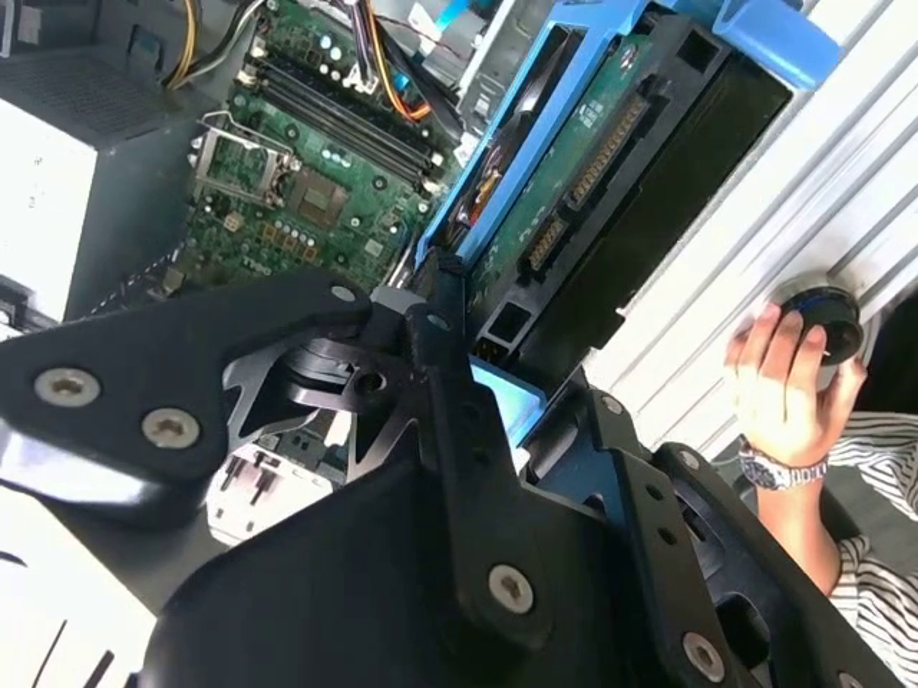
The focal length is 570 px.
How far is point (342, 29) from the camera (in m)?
0.39
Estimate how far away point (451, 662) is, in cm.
6.0
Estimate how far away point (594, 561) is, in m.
0.08
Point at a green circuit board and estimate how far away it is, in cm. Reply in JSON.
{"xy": [578, 136], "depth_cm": 11.9}
